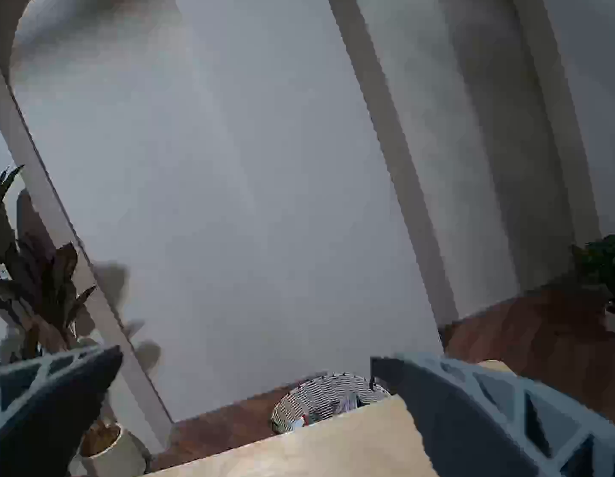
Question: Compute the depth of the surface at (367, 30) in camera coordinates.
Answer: The camera is 163.6 centimeters from the surface at (367, 30).

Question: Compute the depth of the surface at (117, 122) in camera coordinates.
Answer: The camera is 158.7 centimeters from the surface at (117, 122).

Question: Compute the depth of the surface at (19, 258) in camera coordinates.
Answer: The camera is 138.6 centimeters from the surface at (19, 258).

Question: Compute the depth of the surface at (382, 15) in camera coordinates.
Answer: The camera is 162.9 centimeters from the surface at (382, 15).

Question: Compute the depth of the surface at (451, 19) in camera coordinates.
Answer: The camera is 166.0 centimeters from the surface at (451, 19).

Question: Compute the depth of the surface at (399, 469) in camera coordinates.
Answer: The camera is 39.7 centimeters from the surface at (399, 469).

